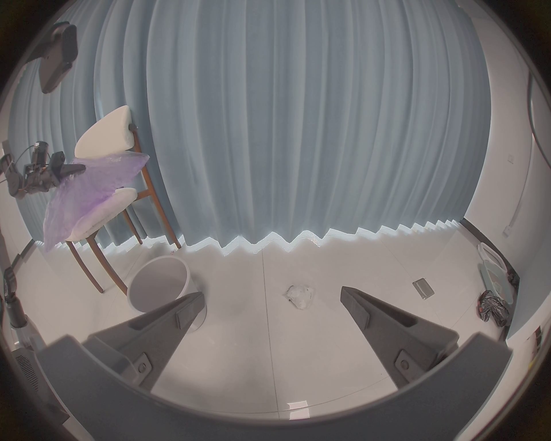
(1) Is pixel (x=304, y=142) nearer than 100 cm to the camera or not? Reply YES or NO.
Solution: YES.
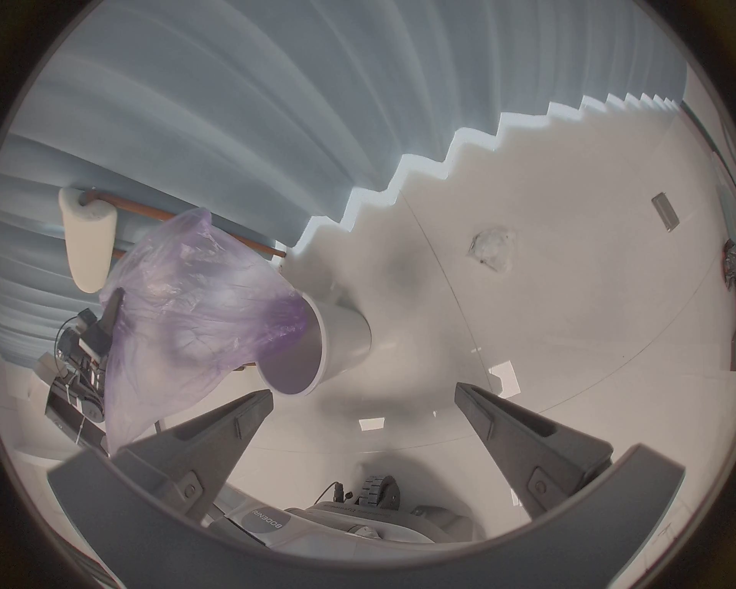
(2) Is pixel (x=426, y=234) nearer than 30 cm to the camera or not? Reply YES or NO.
Solution: NO.
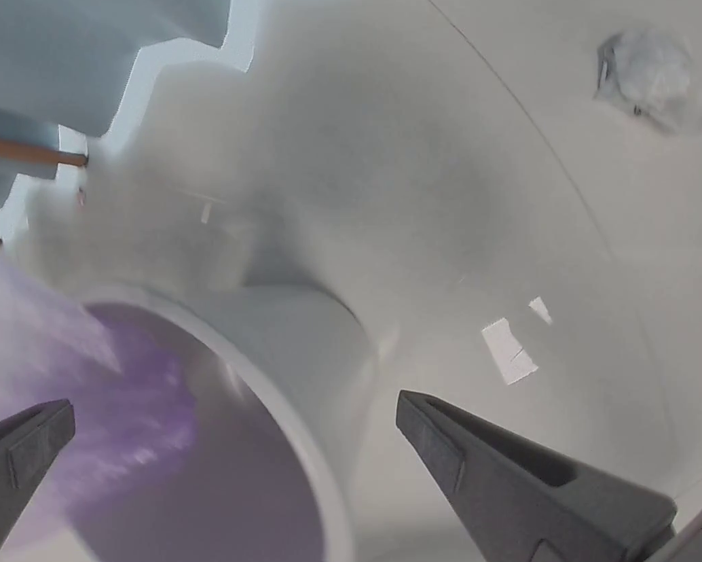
(3) Is pixel (x=537, y=398) nearer than 70 cm to the camera or not? Reply YES or NO.
Solution: YES.
